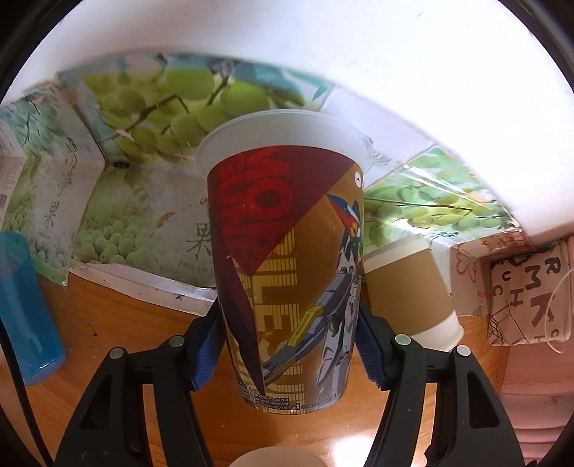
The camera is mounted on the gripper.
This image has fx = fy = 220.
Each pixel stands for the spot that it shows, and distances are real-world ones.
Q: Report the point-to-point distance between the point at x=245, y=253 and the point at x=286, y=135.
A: 43 millimeters.
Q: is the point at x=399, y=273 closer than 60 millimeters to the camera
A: No.
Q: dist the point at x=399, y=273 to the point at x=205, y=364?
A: 123 millimeters.
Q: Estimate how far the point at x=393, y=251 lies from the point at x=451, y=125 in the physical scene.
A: 89 millimeters.
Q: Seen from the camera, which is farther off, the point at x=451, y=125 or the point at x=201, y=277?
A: The point at x=201, y=277.
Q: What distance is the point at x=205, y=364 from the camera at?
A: 72 millimeters.
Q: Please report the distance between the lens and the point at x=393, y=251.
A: 135 millimeters.
